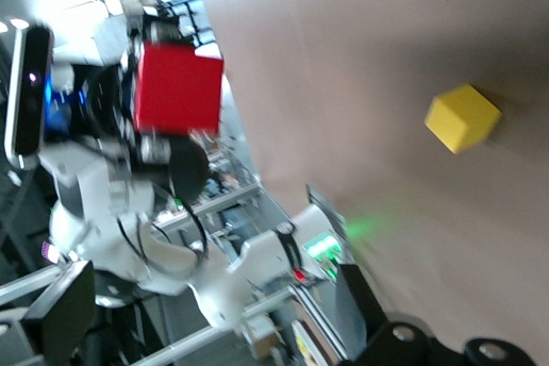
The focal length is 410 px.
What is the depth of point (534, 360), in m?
0.543
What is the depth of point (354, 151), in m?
0.828
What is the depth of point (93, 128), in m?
0.325
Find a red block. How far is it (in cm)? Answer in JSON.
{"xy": [179, 88], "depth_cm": 25.9}
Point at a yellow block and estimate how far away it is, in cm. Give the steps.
Pixel: (462, 117)
Edge pixels: (439, 94), (484, 140)
Size in pixels = sqrt((484 - 439)**2 + (140 - 94)**2) = 64 px
Real size ~ 7.6 cm
Depth = focal length * real size / size in pixels = 410 * 7.6 / 64 = 48.7 cm
